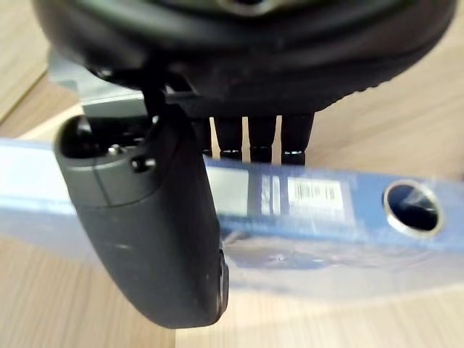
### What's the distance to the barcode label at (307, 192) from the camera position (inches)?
3.9 in

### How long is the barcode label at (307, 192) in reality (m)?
0.024 m

